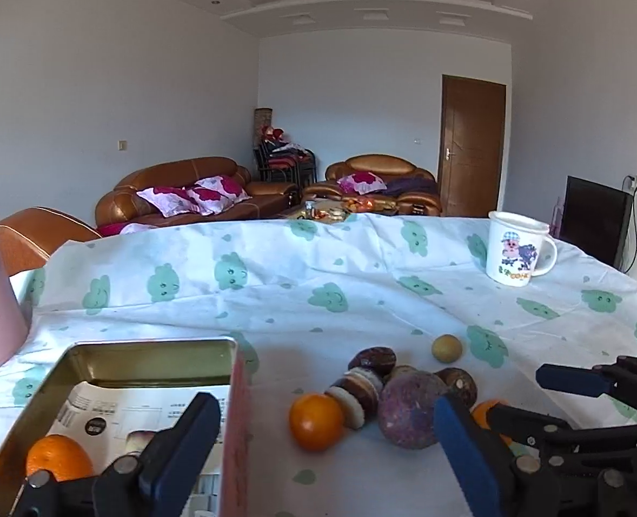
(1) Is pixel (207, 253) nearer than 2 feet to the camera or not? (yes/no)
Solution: yes
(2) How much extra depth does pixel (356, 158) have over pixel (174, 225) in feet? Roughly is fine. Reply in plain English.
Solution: 7 feet, approximately.
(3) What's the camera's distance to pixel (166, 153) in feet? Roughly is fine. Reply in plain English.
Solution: It's about 10 feet away.
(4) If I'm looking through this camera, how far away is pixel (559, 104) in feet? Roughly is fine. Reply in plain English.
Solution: It's 7 feet away.
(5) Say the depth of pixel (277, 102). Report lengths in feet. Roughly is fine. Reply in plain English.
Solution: The camera is 15 feet from pixel (277, 102).
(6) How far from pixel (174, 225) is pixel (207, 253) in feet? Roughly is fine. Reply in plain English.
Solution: Looks like 6 feet.
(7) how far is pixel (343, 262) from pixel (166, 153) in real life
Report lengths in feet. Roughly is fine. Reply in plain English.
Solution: I'd say 10 feet.
